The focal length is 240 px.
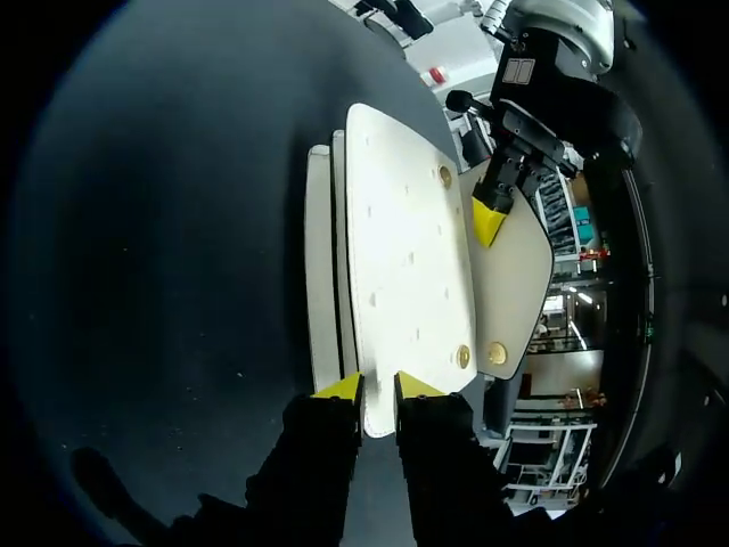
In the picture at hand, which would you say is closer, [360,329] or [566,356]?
[360,329]

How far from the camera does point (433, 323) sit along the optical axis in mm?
150

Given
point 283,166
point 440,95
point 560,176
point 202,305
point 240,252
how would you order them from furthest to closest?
1. point 440,95
2. point 560,176
3. point 283,166
4. point 240,252
5. point 202,305

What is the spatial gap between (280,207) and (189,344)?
98 mm

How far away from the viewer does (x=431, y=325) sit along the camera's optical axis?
14.8 cm

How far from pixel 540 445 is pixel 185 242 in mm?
3771

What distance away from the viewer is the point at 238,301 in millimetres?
114

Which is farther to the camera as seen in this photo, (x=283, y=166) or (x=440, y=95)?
(x=440, y=95)

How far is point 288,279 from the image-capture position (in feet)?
0.466

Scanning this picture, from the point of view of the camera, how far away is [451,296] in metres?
0.169

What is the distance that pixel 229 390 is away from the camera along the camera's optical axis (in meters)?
0.102

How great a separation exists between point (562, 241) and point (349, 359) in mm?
2743

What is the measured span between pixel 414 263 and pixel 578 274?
2787 millimetres

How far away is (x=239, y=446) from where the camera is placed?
9.7 centimetres

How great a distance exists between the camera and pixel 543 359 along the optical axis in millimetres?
3772

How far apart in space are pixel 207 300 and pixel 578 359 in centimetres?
529.3

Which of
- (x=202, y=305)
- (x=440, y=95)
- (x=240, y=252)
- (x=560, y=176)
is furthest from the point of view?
(x=440, y=95)

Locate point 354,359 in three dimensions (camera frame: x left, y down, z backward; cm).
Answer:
(1.1, 3.7, -11.3)

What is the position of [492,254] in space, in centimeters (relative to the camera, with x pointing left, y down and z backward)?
(-9.4, -2.3, -18.1)

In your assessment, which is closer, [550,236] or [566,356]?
[550,236]

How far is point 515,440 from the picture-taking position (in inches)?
89.98

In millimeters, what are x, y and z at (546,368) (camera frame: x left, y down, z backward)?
(-3351, 1714, -3705)

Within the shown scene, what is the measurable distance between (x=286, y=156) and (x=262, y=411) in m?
0.166
